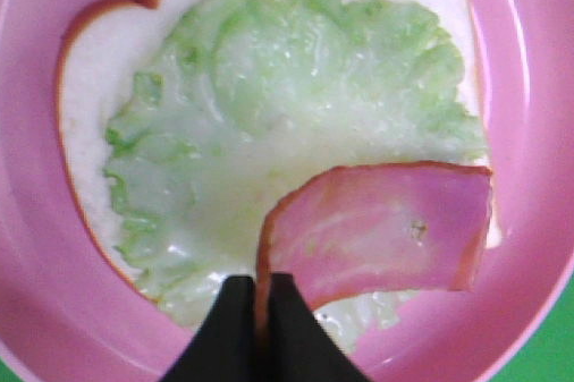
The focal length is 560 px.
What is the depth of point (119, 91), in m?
0.150
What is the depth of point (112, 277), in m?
0.170
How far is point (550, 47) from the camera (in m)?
0.189
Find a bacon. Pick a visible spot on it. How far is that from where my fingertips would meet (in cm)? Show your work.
Where the fingertips would meet: pixel (253, 314), depth ≈ 12.1 cm
Bacon: pixel (373, 227), depth ≈ 16.0 cm
Ahead = object depth - fingertip depth = 16.0 - 12.1 = 3.9 cm
Right of the fingertips ≈ 3.4 cm
Down from the fingertips ≈ -1.5 cm
Straight-line distance = √(ahead² + right² + down²) = √(3.9² + 3.4² + (-1.5)²) = 5.4 cm
